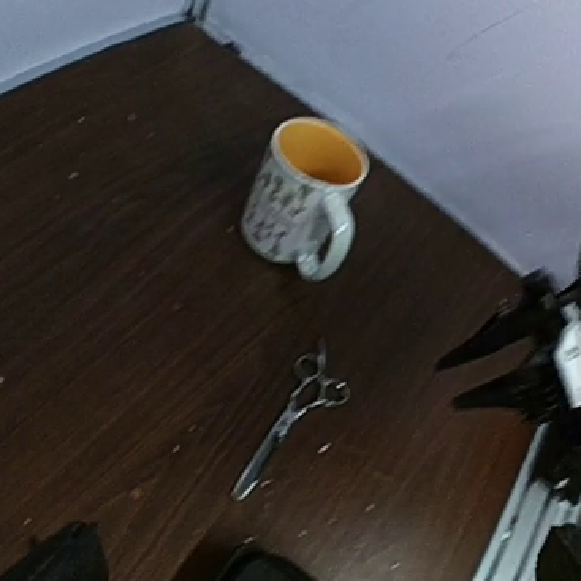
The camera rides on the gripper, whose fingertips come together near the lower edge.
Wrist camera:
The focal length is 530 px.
Given the gripper's current pointing direction, how far ahead of the fingertips is the scissors in cm? No need to be exact.
33
Robot self-check: advance 22 cm in gripper direction; still short of the mug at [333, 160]? Yes or no?
yes
Estimate how far the mug sits to the left or right of the gripper tips. In cm, please. No need to be exact. Positive means right.
+1
